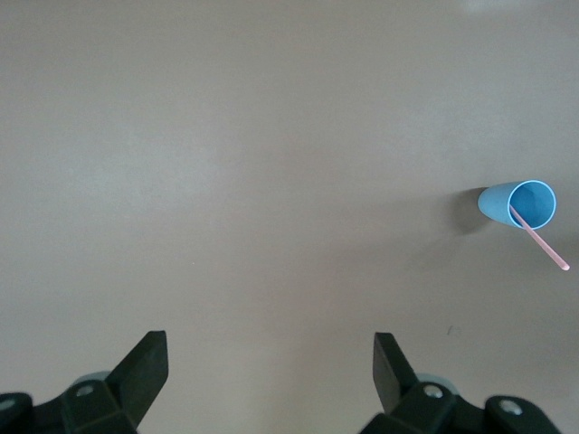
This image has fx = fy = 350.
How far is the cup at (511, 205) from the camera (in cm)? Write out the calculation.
Real size ≈ 12.1 cm
Endpoints: (478, 205), (556, 205)
Size in the image = 556 − 478 = 78 px
Distance = focal length × real size ÷ size in the image = 350 × 12.1 ÷ 78 = 54.3 cm
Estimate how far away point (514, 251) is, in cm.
65.5
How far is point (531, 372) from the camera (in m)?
0.682
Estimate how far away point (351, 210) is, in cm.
63.3
